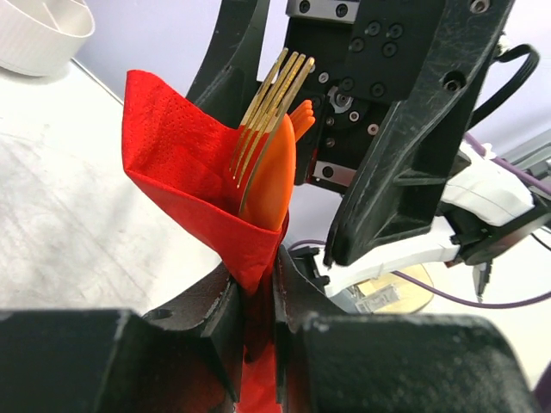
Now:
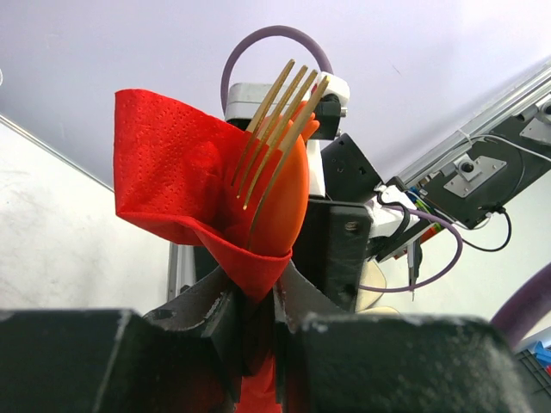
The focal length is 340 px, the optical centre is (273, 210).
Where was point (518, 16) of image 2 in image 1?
out of view
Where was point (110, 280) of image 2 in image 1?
[172, 239]
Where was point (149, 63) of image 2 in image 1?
hidden
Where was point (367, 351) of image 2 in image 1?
on the gripper
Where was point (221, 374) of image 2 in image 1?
on the gripper
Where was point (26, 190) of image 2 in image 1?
[103, 141]
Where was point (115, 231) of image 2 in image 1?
hidden
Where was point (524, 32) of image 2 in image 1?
out of view
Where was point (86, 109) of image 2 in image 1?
[163, 70]
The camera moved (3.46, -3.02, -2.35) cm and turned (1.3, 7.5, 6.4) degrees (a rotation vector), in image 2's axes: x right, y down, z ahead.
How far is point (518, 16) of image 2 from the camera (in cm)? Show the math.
Match in image 1: out of view, so can't triangulate
Depth: about 62.8 cm
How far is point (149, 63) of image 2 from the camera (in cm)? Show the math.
Match in image 1: hidden, so can't triangulate
Depth: about 57.0 cm
